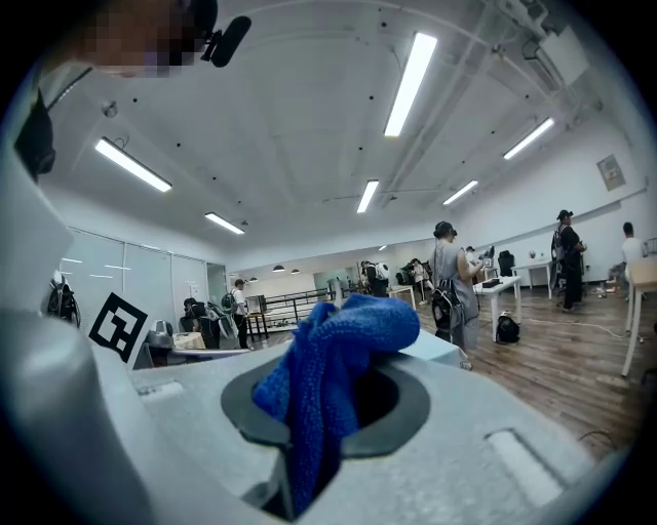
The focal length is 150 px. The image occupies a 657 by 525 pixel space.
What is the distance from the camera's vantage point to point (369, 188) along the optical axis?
8.253ft

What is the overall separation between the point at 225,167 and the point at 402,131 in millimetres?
3284

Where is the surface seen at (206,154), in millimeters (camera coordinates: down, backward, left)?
(-1846, -1867, 2084)

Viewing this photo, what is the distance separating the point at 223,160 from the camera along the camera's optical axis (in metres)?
2.131

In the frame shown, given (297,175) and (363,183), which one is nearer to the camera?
(297,175)

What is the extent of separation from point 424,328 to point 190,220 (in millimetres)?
5872

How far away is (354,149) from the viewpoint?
8.254 feet

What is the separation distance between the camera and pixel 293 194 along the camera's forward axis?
12.031ft

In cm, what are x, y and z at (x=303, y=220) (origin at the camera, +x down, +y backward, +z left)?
(-131.0, -462.6, 83.3)

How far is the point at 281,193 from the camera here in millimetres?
3540

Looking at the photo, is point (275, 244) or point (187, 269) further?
point (275, 244)

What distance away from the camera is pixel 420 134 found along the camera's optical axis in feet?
6.637

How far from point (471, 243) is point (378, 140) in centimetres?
429.0

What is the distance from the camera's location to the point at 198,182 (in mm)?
2344

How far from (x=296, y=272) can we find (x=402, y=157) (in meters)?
4.581

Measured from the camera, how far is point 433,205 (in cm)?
468.6

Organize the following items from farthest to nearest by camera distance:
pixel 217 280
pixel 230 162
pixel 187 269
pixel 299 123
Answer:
1. pixel 217 280
2. pixel 187 269
3. pixel 230 162
4. pixel 299 123
